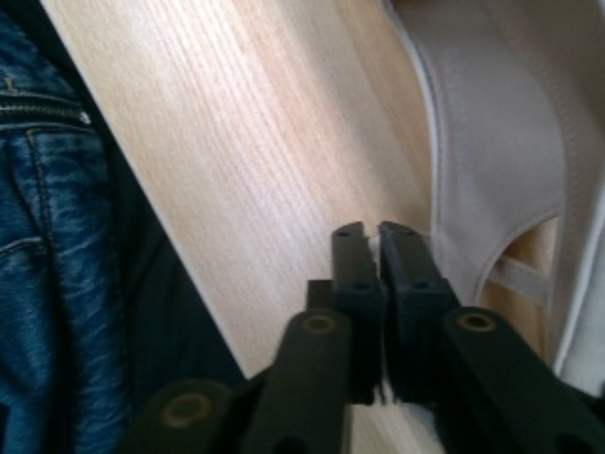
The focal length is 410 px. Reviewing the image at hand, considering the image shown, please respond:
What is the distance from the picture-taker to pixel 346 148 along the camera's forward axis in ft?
0.418

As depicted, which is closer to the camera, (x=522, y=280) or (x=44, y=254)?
(x=522, y=280)

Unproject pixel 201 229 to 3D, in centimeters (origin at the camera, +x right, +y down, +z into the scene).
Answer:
(-3.3, 0.1, 14.1)

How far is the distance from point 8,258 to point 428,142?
161mm

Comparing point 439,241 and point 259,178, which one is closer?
point 439,241

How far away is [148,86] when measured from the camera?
0.137 metres

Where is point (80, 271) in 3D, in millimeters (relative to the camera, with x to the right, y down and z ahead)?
(-91, 18, 177)

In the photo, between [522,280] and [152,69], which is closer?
[522,280]

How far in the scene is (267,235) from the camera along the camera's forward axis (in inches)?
5.38

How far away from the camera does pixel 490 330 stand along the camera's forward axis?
66 mm

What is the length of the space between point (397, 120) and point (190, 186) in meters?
0.071

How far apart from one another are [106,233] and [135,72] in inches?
3.05

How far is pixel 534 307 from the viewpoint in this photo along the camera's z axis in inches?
4.16

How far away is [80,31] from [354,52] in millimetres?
89

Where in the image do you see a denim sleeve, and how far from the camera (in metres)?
(14, 248), 0.167 metres

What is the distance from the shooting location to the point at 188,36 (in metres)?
0.132

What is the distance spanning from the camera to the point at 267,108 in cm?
13.0

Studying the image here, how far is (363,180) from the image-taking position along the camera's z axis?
128mm
